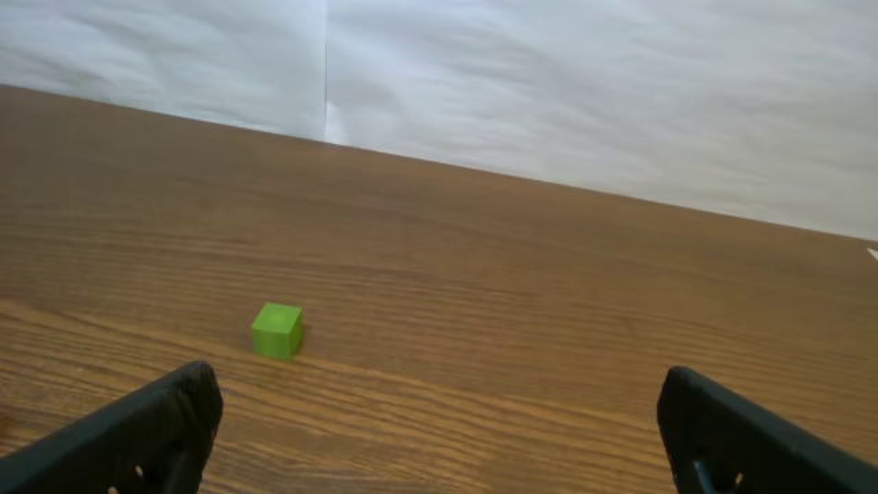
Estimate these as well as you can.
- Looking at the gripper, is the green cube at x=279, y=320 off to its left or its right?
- I'm going with left.
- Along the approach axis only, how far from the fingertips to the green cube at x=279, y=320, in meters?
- Looks like 0.177 m.
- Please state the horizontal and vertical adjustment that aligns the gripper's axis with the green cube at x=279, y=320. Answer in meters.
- It's 0.113 m left and 0.116 m down in the gripper's frame.
